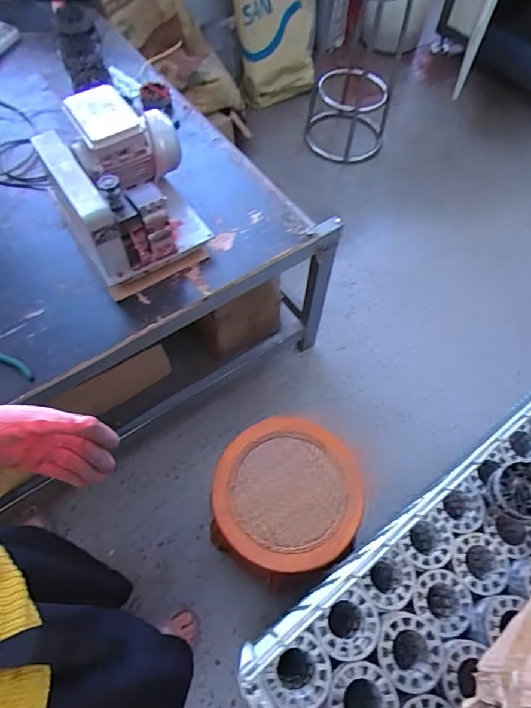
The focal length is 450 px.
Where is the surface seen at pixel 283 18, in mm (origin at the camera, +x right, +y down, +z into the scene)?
(89, -1689, 2283)

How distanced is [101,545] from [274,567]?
590mm

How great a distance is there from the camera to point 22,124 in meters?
1.236

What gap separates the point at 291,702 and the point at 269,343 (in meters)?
0.931

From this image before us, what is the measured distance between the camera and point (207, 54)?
79.07 inches

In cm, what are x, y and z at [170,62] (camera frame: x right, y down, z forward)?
(-39.6, -120.9, 187.9)

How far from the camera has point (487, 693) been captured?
1.810ft

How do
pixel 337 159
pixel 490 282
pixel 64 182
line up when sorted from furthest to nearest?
1. pixel 337 159
2. pixel 490 282
3. pixel 64 182

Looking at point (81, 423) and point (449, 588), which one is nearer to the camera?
point (81, 423)

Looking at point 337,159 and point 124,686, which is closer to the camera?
point 124,686

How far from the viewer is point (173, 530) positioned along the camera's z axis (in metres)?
1.257

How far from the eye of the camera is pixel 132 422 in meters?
1.364

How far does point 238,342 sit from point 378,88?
1417 millimetres

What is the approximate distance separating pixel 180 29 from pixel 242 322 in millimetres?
1428

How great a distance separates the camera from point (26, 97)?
1325 millimetres

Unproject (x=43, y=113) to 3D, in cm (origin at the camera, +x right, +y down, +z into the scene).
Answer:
(-62.1, -67.1, 126.7)

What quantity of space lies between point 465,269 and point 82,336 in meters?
1.467

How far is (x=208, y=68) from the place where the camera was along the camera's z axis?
203.9 centimetres

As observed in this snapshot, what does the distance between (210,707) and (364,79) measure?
237.7cm

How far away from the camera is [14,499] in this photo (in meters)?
1.169

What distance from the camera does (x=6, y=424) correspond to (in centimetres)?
43.7

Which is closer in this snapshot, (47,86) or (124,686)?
(124,686)

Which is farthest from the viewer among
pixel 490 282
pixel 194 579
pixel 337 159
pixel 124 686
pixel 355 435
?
pixel 337 159
